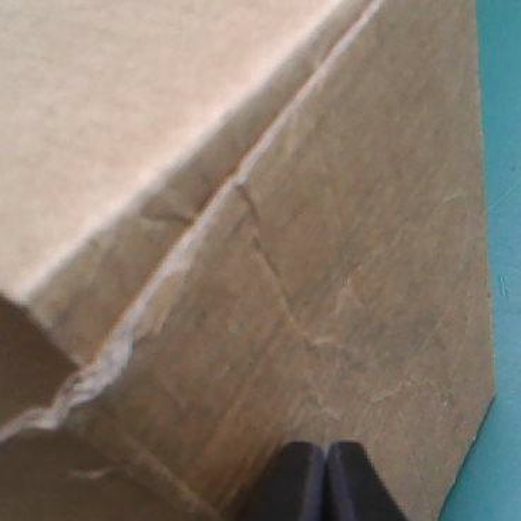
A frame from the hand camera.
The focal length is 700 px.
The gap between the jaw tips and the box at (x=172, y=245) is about 0.059 metres.
